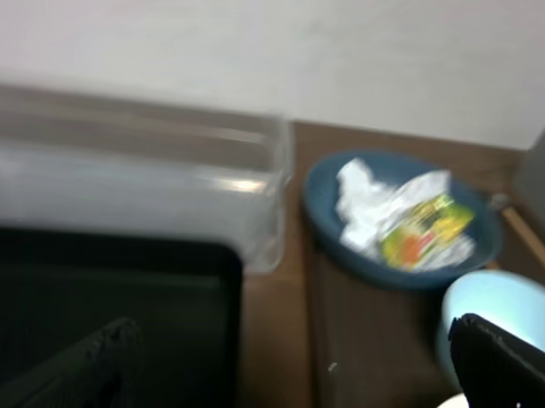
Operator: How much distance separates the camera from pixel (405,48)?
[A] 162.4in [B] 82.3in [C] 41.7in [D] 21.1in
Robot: [D]
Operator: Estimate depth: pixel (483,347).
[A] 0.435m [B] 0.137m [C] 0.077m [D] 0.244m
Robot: [C]
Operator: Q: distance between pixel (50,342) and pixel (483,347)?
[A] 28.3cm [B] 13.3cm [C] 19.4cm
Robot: [A]
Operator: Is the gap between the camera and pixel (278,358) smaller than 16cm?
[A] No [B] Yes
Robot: [A]
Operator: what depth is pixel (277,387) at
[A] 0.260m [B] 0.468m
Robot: [A]
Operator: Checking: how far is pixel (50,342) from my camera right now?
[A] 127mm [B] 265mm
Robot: [B]
